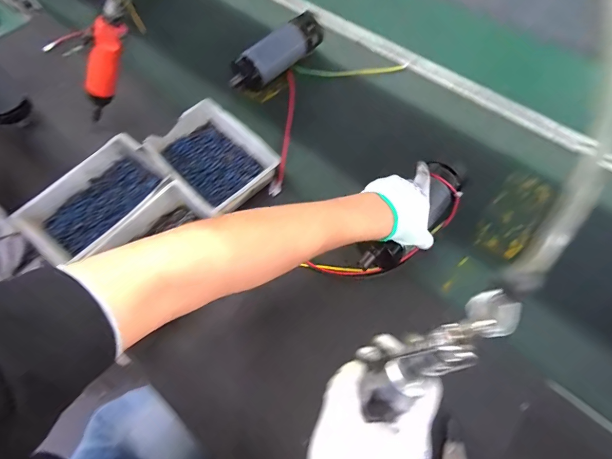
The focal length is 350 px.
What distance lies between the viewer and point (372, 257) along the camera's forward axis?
485 millimetres

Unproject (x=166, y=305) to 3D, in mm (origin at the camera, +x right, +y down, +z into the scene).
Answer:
(-123, 66, 309)

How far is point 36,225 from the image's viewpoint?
535 millimetres

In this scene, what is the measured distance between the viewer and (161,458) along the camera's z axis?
521mm

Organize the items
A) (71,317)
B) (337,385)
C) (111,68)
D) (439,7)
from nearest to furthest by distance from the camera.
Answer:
(71,317) < (337,385) < (111,68) < (439,7)

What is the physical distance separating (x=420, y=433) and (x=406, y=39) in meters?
1.265

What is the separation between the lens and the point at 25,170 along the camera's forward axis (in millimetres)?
708

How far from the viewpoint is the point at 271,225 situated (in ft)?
1.090

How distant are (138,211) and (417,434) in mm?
463

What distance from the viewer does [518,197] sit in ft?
1.936

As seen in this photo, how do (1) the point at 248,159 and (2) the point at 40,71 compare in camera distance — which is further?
(2) the point at 40,71

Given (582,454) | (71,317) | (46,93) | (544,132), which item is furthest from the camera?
(46,93)

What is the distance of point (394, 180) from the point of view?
46.1 centimetres

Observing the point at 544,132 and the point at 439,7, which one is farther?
the point at 439,7

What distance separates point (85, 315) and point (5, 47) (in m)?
0.969

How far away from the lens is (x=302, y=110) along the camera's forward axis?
2.196 ft

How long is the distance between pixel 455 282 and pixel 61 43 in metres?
0.950

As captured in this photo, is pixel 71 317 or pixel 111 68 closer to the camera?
pixel 71 317

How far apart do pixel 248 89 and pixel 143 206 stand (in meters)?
0.342

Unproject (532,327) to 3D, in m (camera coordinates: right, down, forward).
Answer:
(0.338, 0.145, 0.512)

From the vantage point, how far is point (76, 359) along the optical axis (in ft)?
0.803

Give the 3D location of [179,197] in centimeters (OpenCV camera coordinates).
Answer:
(-19.8, -5.1, 54.7)

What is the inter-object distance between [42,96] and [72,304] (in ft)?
2.254
